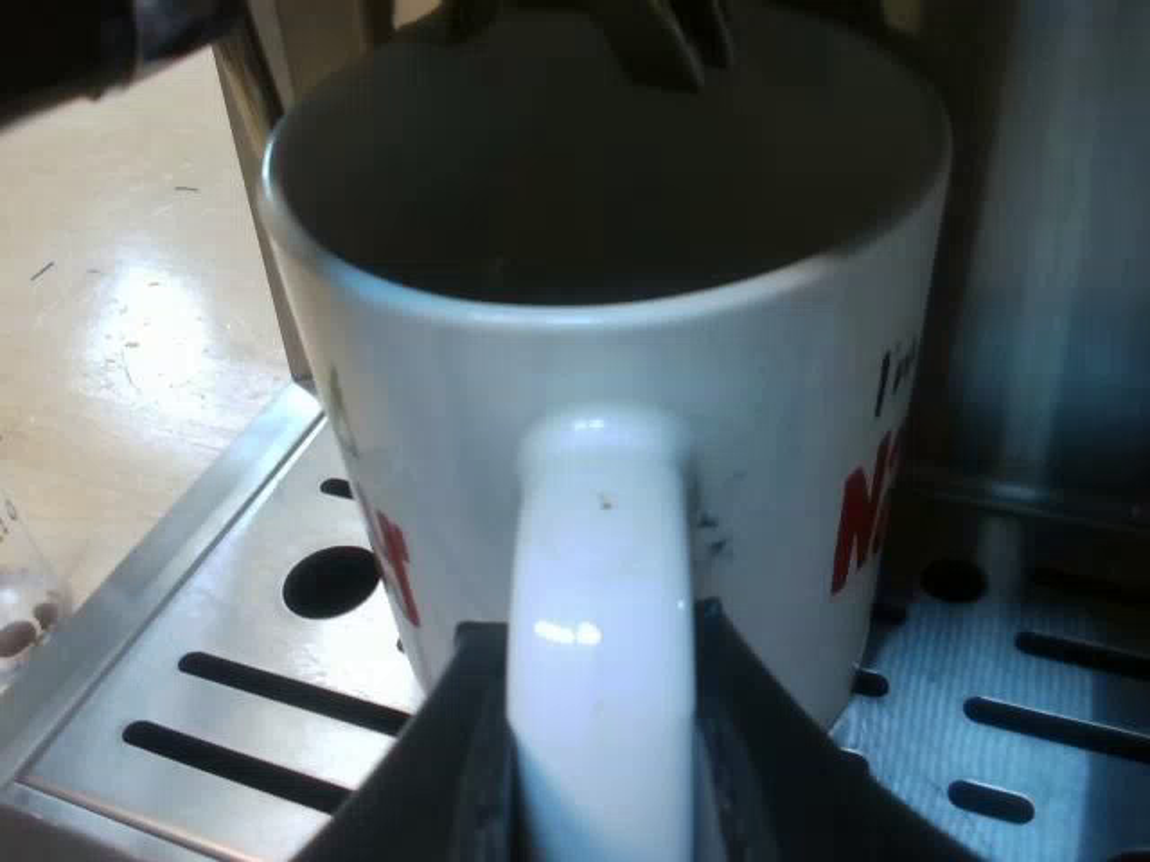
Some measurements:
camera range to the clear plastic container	28.0 cm.
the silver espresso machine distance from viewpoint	20.1 cm.
